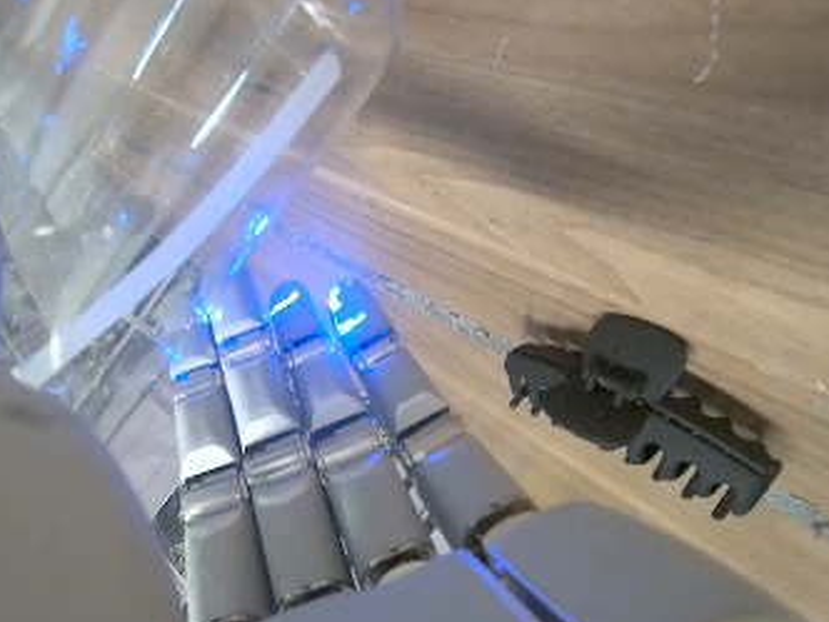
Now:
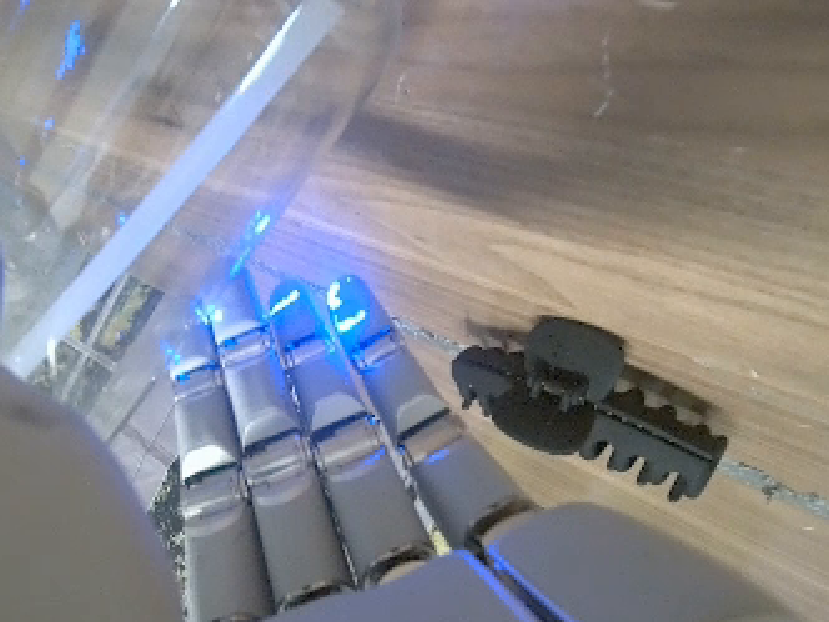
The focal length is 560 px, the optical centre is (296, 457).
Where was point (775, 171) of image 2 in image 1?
out of view
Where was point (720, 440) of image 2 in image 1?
[774, 463]
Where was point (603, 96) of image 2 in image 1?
[706, 60]
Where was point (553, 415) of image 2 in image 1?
[604, 410]
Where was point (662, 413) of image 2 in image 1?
[718, 424]
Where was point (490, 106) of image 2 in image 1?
[590, 72]
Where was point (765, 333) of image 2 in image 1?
out of view
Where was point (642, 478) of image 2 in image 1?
[690, 489]
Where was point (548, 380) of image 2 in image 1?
[604, 375]
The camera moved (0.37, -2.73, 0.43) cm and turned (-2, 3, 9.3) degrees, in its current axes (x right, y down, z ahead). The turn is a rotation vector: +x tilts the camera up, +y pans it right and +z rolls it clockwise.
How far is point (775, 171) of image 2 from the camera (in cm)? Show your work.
Match in image 1: out of view, so can't triangulate
Estimated depth: about 11.5 cm
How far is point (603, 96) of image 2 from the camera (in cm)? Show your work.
Match in image 1: (706, 60)
Lens distortion: small, but non-square pixels can throw off triangulation
Estimated depth: about 12.5 cm
